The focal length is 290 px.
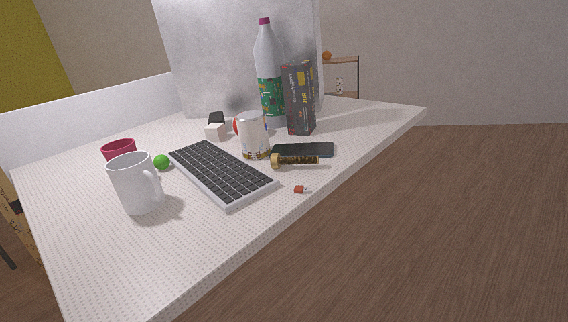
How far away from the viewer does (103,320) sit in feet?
1.242

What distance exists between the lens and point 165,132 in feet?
3.281

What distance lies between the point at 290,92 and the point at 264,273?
1090mm

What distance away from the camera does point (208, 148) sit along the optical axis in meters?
0.790

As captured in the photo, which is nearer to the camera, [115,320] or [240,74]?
[115,320]

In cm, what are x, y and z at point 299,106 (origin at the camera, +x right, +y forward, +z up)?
(4.3, 79.3, 14.9)

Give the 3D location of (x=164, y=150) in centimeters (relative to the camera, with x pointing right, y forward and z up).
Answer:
(-35.4, 85.9, 3.1)

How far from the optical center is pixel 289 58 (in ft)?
3.045

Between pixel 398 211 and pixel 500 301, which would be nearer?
pixel 500 301

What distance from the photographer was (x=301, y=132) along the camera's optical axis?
32.67 inches

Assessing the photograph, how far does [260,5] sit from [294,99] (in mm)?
326

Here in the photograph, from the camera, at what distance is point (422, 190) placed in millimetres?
2006

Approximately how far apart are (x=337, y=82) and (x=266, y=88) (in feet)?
5.107

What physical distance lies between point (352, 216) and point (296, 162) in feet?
4.298

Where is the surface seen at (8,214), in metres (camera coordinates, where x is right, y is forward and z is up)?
(-1.290, 1.357, -0.249)

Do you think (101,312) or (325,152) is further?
(325,152)

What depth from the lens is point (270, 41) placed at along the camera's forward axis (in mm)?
801

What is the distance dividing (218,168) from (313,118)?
321 mm

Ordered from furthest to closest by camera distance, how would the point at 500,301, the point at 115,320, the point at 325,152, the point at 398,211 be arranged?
the point at 398,211, the point at 500,301, the point at 325,152, the point at 115,320

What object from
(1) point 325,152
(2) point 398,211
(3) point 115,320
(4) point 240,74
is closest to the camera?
(3) point 115,320

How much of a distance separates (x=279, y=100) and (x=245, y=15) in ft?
0.942

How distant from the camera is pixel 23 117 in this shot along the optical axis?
860mm

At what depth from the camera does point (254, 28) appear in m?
0.905
